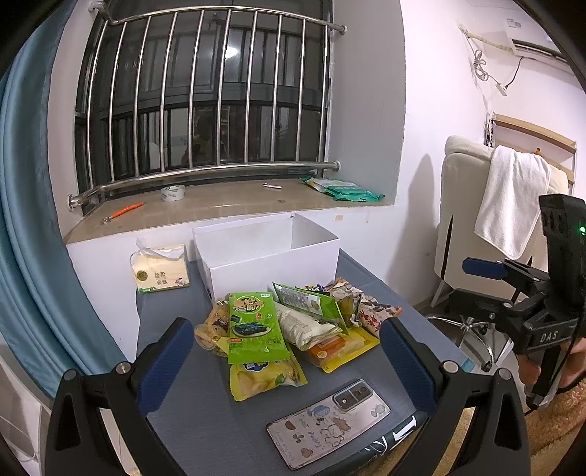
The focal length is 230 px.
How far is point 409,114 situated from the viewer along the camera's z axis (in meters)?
0.650

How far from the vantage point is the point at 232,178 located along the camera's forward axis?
3.504ft

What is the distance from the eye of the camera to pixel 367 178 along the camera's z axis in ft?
3.058

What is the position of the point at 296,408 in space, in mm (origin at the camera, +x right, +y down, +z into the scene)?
(11, 214, 258)

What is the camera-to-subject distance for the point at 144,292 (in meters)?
0.445

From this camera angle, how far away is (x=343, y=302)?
0.394 metres

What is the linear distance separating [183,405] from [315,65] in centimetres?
143.6

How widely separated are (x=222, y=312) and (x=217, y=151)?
0.782 m

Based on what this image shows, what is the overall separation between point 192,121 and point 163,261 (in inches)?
26.34

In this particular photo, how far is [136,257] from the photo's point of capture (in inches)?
16.98

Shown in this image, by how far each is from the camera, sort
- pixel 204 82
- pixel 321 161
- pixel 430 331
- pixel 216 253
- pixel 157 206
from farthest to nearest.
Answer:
1. pixel 321 161
2. pixel 204 82
3. pixel 157 206
4. pixel 216 253
5. pixel 430 331

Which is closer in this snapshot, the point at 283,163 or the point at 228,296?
the point at 228,296

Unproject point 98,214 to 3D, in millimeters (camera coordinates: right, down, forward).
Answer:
(-737, -154, 632)

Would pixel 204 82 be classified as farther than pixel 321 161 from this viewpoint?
No

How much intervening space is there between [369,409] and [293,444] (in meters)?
0.114

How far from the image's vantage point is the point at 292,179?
1128 mm

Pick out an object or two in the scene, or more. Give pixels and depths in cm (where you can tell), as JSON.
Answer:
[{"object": "towel", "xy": [509, 205]}, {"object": "cartoon case", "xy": [330, 421], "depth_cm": 23.0}, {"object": "white packet", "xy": [302, 326], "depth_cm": 29.9}, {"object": "tissue pack", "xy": [161, 269], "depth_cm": 44.3}, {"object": "red-and-white packet", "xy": [374, 313], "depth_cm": 38.8}, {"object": "yellow-orange packet", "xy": [341, 346], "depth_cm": 30.9}]

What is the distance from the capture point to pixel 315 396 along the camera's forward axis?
0.277 m
